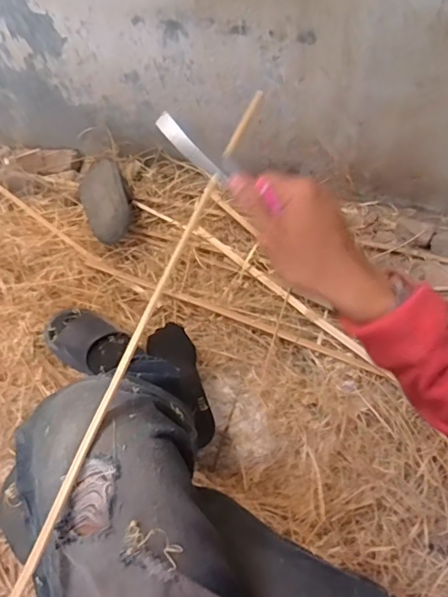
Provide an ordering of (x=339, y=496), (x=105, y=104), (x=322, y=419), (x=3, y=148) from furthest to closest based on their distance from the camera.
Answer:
(x=3, y=148) → (x=105, y=104) → (x=322, y=419) → (x=339, y=496)

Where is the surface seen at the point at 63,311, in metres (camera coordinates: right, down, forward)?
(-0.342, 0.027, 1.025)

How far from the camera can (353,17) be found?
0.870 m

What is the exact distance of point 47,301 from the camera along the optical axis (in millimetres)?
1066

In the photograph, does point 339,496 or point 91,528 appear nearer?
point 91,528

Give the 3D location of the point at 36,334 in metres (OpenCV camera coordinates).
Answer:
(-0.396, 0.077, 1.018)

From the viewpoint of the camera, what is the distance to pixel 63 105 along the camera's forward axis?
1.238 m

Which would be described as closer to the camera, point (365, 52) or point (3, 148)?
point (365, 52)

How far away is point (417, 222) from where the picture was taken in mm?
1086

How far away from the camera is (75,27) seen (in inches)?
41.66

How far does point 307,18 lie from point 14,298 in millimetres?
816

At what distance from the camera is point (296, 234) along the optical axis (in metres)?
0.366

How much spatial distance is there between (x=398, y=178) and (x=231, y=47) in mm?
479

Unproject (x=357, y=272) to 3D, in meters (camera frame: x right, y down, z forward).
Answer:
(0.103, -0.020, 0.372)

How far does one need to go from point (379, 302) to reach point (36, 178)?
3.656 ft

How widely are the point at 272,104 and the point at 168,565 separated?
95.9 centimetres

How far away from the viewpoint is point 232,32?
3.150 ft

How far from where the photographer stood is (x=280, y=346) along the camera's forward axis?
0.970 m

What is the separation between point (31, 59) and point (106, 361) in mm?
774

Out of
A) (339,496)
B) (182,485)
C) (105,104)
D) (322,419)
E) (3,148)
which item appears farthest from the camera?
(3,148)

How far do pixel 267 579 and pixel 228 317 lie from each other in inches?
25.00

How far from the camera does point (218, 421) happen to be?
0.930 metres
